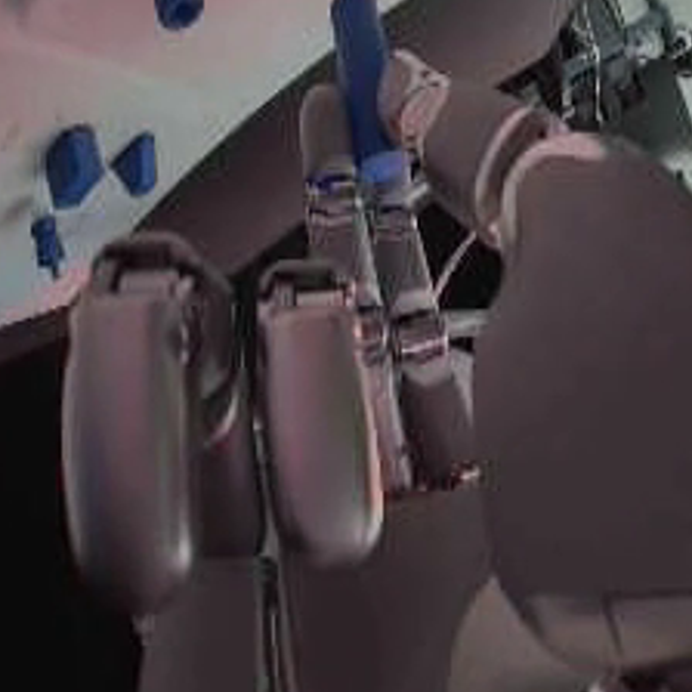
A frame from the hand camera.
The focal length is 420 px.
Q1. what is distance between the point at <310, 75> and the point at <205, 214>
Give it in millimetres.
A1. 156 millimeters

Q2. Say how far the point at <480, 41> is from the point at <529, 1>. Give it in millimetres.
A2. 57 millimeters

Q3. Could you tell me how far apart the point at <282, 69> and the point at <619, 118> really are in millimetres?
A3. 1342 millimeters

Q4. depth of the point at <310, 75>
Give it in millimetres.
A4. 234 millimeters

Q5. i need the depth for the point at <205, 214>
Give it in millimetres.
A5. 349 millimeters

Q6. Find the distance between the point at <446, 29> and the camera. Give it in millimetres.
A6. 267 millimeters

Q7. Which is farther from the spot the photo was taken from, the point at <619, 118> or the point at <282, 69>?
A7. the point at <619, 118>

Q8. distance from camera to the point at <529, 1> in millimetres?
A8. 291 millimeters

